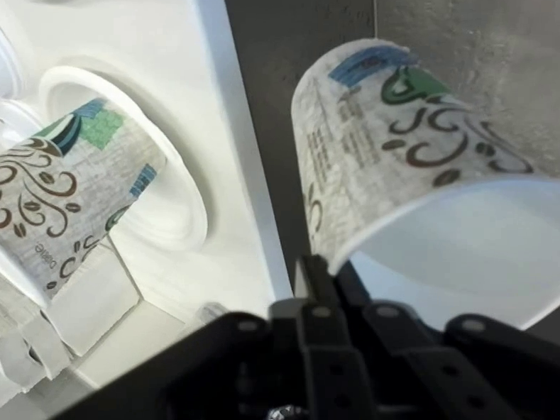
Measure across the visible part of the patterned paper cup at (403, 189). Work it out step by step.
Actual size ≈ 12.9 cm
Edge pixels: (292, 100), (553, 308)
Size in the image = √((553 − 292)² + (308 − 100)²) = 334 px
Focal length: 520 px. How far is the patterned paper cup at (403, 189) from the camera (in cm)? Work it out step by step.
Distance from the camera = focal length × actual size / size in the image = 520 × 12.9 / 334 = 20.1 cm
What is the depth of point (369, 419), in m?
0.083
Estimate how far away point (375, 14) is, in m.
0.358
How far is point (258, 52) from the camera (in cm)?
27.5
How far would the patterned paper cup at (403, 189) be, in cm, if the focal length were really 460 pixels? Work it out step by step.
Distance from the camera = focal length × actual size / size in the image = 460 × 12.9 / 334 = 17.8 cm
